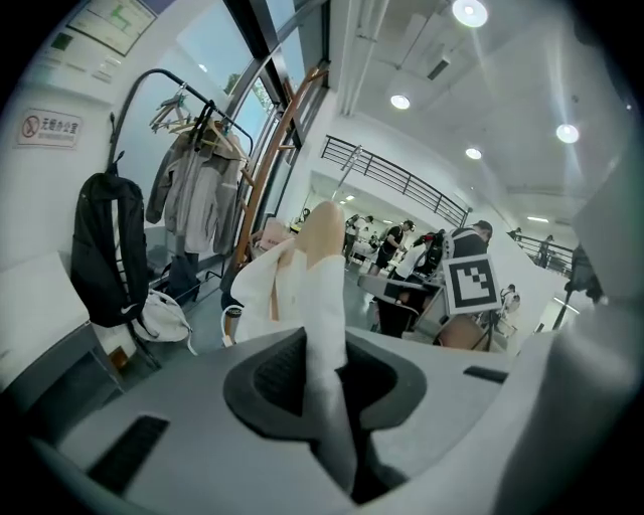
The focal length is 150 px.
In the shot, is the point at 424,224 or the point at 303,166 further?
the point at 424,224

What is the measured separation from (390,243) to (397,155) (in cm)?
346.1

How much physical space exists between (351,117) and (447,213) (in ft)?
15.86

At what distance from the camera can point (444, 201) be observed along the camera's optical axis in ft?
14.75

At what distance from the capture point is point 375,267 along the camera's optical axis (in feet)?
11.30

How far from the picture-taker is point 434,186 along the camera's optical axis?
14.394 ft

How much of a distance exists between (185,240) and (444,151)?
691.2 cm

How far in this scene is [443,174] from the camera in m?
4.24

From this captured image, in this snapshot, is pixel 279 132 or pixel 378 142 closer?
pixel 279 132

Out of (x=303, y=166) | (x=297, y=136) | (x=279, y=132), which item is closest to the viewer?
(x=279, y=132)

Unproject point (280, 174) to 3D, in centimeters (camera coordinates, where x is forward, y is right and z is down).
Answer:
(298.0, -87.0, -171.8)

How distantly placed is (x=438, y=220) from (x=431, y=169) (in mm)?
1877

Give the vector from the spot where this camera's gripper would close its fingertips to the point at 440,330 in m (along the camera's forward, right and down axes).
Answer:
(0.029, 0.130, 0.035)

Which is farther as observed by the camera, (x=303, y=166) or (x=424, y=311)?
(x=303, y=166)

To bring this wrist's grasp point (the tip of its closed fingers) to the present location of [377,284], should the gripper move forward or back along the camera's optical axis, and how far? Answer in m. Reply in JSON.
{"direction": "forward", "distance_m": 0.099}

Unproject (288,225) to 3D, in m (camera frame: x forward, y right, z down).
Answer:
(3.900, -0.855, -0.755)

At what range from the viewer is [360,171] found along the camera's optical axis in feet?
14.57

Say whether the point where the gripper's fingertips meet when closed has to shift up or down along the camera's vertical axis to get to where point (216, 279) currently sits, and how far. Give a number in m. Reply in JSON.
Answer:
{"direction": "down", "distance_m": 0.237}

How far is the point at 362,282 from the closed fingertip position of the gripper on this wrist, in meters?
0.14

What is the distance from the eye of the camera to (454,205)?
177.84 inches

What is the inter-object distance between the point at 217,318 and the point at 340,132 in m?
5.64

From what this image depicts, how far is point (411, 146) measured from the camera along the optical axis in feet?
13.39

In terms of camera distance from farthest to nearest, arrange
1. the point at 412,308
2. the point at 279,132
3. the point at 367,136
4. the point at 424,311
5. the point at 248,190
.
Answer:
1. the point at 367,136
2. the point at 248,190
3. the point at 279,132
4. the point at 412,308
5. the point at 424,311

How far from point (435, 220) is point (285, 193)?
5.22m

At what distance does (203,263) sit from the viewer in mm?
1640

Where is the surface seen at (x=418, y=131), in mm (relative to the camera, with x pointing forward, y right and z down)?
(3621, 3165, -4023)

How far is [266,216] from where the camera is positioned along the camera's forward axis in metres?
3.26
